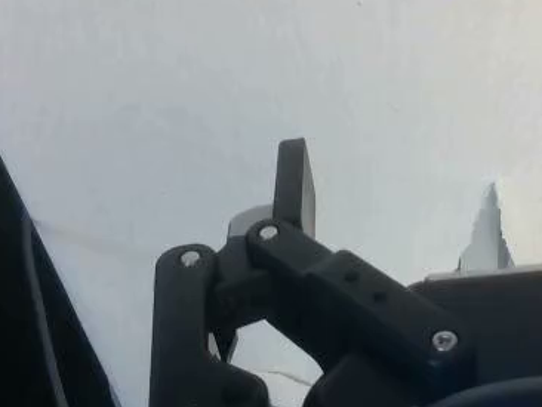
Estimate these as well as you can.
Query: So how far away from us is the surface at (461, 147) in this picture, in millimetres? Tell me briefly.
Result: Close to 663 mm.
Query: The surface at (178, 9) and the surface at (440, 203): how much farther off is the second one, in millimetres? Tell me briefly.
Result: 94 mm, approximately.
Query: Now determine: the surface at (406, 36) or the surface at (99, 199), which is farther from the camera? Tell me briefly.
Result: The surface at (99, 199) is further away.
Query: Please report the distance between the lens and the surface at (490, 8). Give it in millimetres. Tell me briefly.
Result: It's 584 mm away.
Query: So how far is the surface at (440, 203) from the surface at (163, 51), in millimetres? Tell me briefly.
Result: Somewhere around 241 mm.
